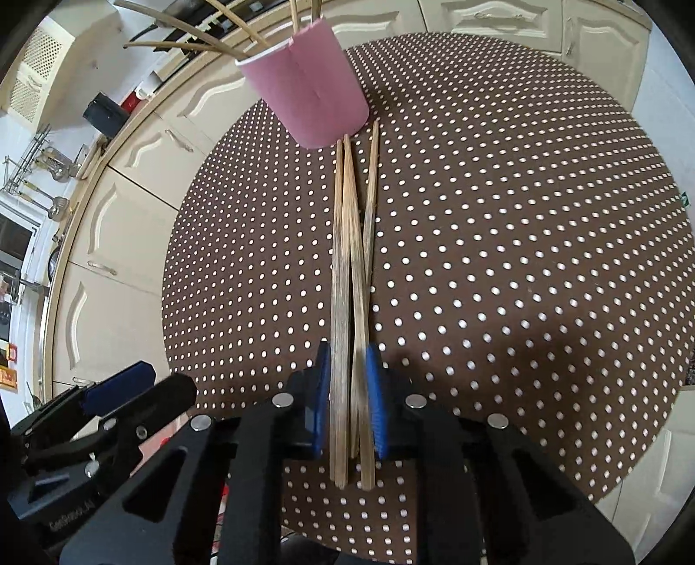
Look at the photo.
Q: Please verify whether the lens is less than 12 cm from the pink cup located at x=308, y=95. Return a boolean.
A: false
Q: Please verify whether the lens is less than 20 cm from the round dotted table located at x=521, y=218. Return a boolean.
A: true
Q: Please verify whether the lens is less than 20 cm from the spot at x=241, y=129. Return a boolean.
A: false
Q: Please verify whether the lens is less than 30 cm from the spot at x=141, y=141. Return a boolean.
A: false
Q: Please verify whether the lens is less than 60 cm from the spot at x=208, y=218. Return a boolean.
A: true
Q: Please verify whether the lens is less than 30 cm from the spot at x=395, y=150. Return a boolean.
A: true
